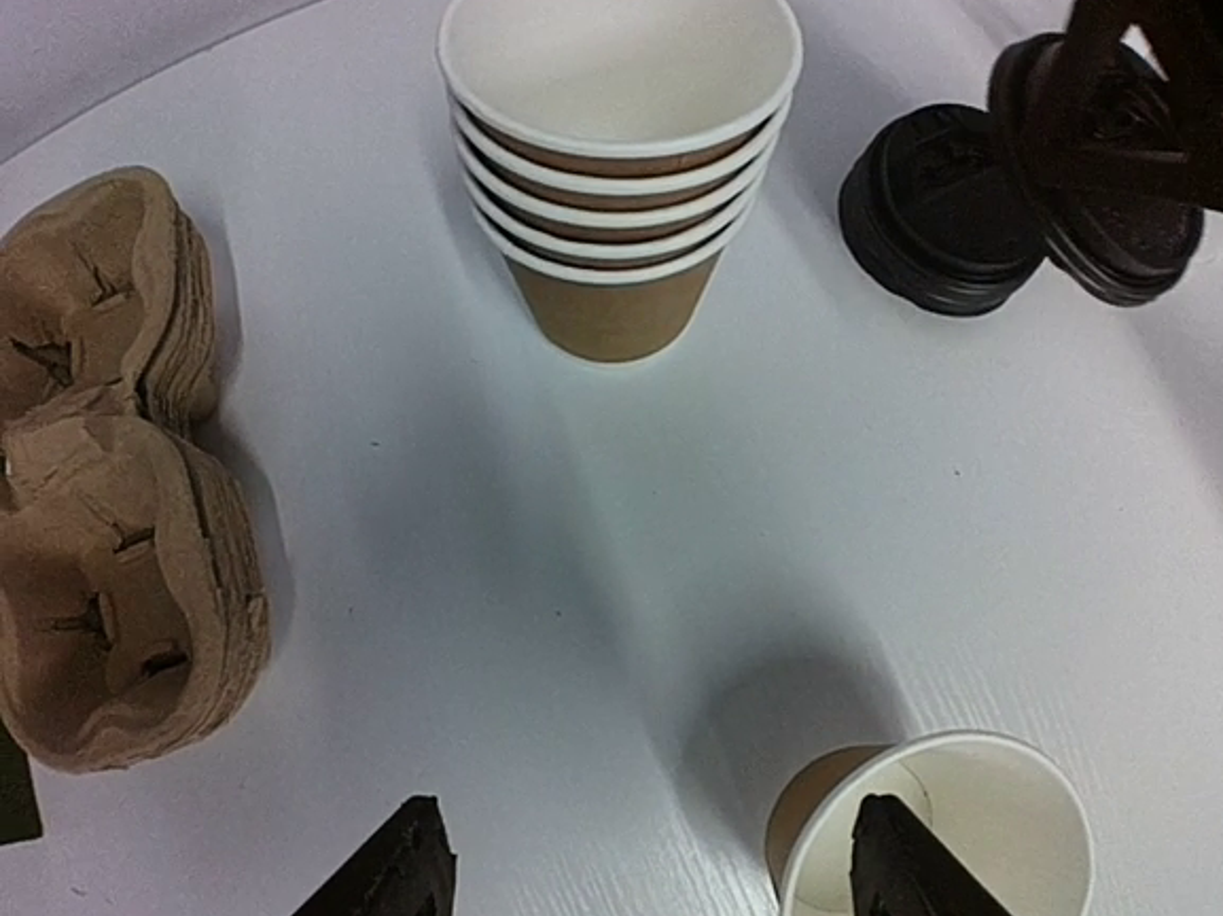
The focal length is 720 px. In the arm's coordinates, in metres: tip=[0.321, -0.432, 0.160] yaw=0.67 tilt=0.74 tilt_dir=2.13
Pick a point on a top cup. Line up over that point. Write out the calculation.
Top cup: at (573, 68)
Where the gripper would land: (615, 743)
Offset right in the picture ≈ -0.020 m
Offset up in the picture ≈ 0.169 m
Picture right, in the arm's axes = (cos(yaw), sin(yaw)) = (cos(0.67), sin(0.67)) = (0.784, 0.621)
Picture up, in the arm's axes = (-sin(yaw), cos(yaw)) = (-0.621, 0.784)
Move = offset right × picture right + offset up × picture up = -0.020 × (0.784, 0.621) + 0.169 × (-0.621, 0.784) = (-0.121, 0.120) m
Goal = tip + move = (0.321, -0.432) + (-0.121, 0.120) = (0.200, -0.312) m
Length of the move = √((-0.121)² + 0.120²) = 0.170 m
Lined up already (within 0.02 m)? 0.170 ≥ 0.02, so no
